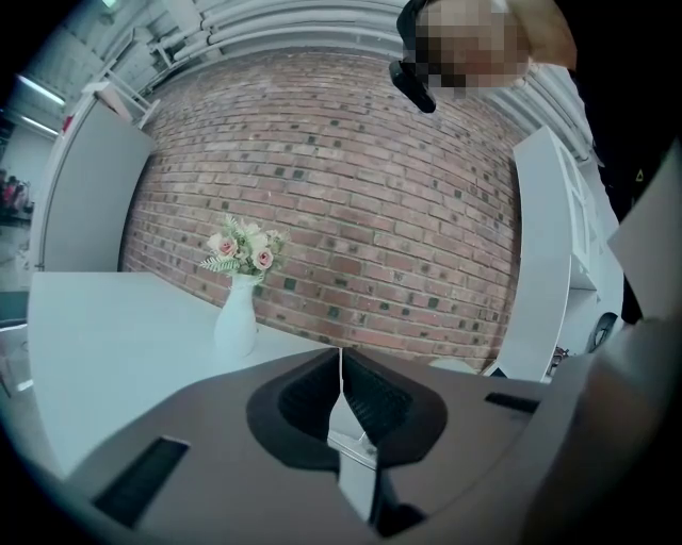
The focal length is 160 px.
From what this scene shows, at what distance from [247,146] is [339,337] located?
0.933m

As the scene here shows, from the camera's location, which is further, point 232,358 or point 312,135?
point 312,135

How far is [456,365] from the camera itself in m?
0.566

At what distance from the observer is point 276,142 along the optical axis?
1.883ft

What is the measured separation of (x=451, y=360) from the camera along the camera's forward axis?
58.1cm

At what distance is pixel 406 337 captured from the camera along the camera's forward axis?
580 millimetres

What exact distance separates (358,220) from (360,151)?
0.310m

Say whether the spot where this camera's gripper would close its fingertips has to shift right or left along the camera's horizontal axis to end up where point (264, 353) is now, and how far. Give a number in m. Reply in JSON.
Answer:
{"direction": "left", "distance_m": 0.215}

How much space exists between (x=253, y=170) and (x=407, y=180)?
648 millimetres

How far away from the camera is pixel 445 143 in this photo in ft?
1.898

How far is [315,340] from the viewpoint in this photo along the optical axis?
0.575m

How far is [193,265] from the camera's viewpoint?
0.575m

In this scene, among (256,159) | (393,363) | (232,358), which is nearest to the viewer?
(393,363)

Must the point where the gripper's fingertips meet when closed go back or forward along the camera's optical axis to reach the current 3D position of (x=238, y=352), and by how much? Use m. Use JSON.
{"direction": "forward", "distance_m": 0.212}

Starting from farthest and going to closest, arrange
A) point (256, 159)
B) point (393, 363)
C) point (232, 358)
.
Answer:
point (256, 159) → point (232, 358) → point (393, 363)

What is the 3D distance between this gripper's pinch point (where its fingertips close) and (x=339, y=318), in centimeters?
48.4

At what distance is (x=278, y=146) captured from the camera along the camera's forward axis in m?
0.574

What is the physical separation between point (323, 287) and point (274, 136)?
710 millimetres

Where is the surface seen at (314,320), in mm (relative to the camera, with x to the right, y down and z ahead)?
(-95, 190, 576)

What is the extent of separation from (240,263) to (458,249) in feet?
2.472

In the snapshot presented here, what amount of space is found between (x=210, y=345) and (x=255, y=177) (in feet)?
2.089

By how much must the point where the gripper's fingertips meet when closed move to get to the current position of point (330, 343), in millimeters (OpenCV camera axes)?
(-45, 226, 466)

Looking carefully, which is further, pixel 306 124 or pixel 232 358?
pixel 306 124

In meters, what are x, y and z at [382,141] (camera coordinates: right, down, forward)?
(0.179, -0.561, 0.576)

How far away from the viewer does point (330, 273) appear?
576 millimetres

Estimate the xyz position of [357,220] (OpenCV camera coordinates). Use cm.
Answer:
(6.2, -18.1, 57.6)

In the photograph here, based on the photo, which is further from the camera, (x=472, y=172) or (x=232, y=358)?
(x=472, y=172)
